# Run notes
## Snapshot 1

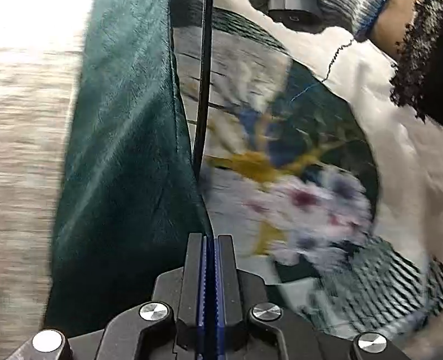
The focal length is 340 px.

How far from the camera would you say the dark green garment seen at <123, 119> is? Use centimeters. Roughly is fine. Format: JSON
{"answer_cm": 19}
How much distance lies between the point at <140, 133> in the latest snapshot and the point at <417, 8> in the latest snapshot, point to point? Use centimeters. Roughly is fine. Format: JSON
{"answer_cm": 19}
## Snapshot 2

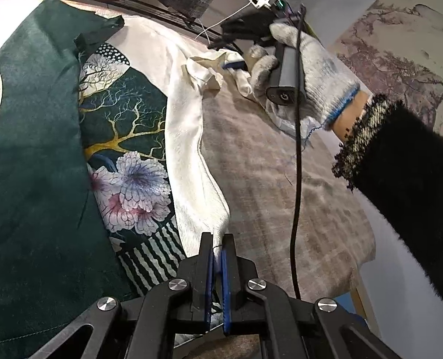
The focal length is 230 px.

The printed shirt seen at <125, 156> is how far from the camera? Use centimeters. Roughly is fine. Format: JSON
{"answer_cm": 18}
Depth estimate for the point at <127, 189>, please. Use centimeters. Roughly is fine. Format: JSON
{"answer_cm": 16}
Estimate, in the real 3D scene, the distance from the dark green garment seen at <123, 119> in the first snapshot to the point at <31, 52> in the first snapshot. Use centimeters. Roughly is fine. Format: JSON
{"answer_cm": 12}
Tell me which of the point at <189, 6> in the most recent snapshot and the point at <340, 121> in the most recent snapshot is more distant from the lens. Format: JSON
{"answer": "point at <189, 6> in the most recent snapshot"}
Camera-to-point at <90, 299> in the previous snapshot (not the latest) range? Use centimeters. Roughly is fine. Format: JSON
{"answer_cm": 15}
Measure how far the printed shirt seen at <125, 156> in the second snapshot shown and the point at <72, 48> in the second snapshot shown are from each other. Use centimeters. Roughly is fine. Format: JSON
{"answer_cm": 18}
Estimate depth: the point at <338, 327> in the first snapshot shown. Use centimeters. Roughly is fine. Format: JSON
{"answer_cm": 20}
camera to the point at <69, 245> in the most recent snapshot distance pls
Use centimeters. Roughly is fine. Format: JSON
{"answer_cm": 11}
